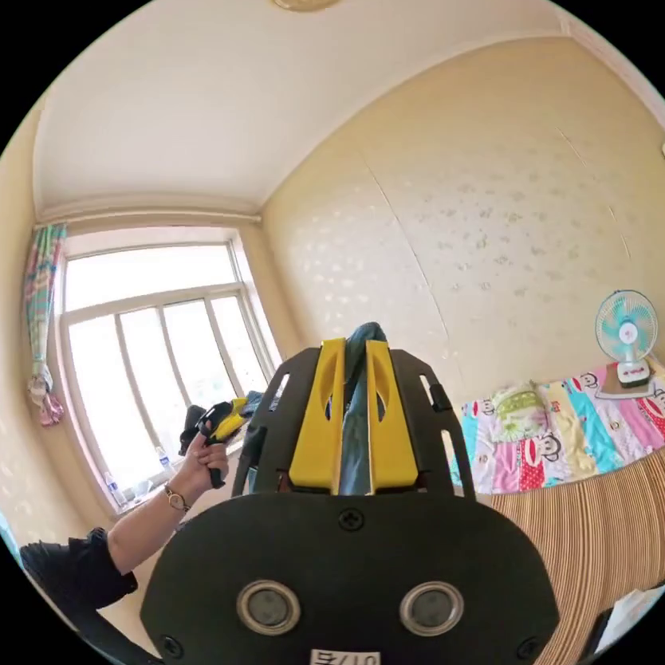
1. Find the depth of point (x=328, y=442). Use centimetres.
It's 6.7 cm away.
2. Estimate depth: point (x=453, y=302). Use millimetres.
It's roughly 1170 mm from the lens.
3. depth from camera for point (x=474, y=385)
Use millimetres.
Point (x=474, y=385) sits about 1173 mm away.
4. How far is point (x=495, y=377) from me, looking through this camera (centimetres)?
About 107.8 cm from the camera.
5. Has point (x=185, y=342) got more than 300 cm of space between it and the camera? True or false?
false
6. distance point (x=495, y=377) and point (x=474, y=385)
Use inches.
Around 5.7 in, point to point.
